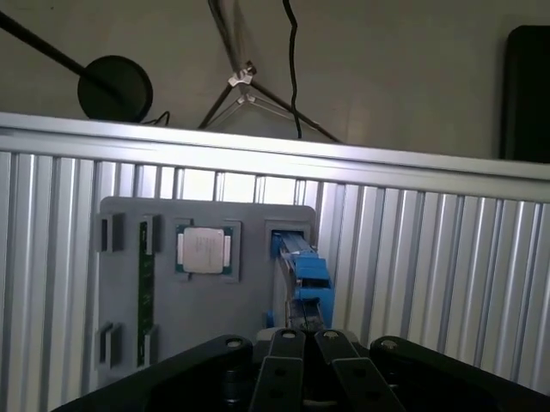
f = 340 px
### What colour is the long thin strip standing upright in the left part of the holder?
Green

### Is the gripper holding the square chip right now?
No, the square chip is sitting in the grey holder, away from the gripper.

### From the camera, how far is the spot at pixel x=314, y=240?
0.335 m

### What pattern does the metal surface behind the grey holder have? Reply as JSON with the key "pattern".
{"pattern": "parallel ridges and grooves"}

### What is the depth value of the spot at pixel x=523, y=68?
1.052 m

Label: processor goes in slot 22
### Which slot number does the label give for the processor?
Slot 22

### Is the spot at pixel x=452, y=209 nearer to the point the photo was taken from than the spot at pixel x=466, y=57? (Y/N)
Y

